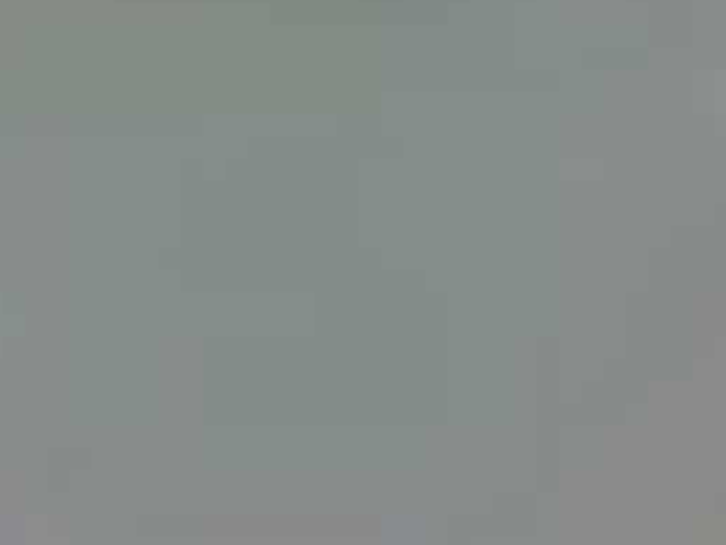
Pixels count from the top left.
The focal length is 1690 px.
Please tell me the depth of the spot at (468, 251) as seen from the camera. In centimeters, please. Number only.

47.9

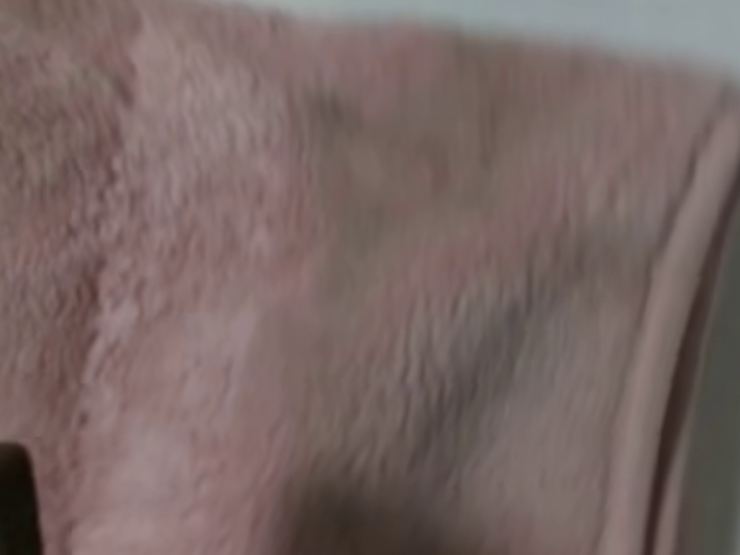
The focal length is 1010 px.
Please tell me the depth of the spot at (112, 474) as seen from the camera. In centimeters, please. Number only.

18.2

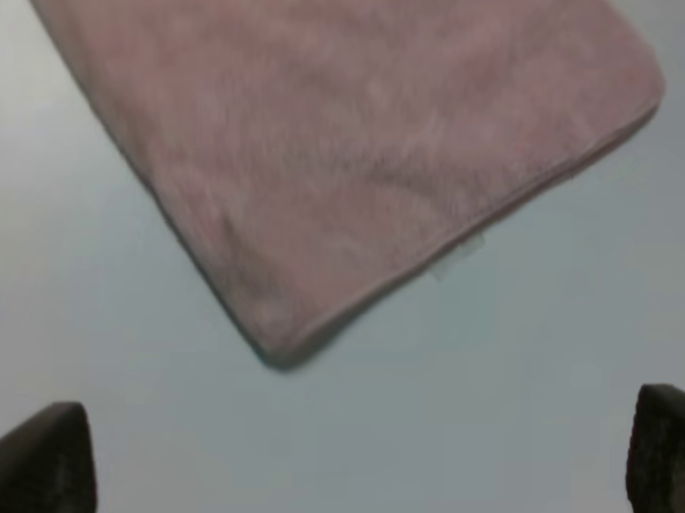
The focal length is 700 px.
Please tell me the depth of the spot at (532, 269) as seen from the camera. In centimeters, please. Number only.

41.7

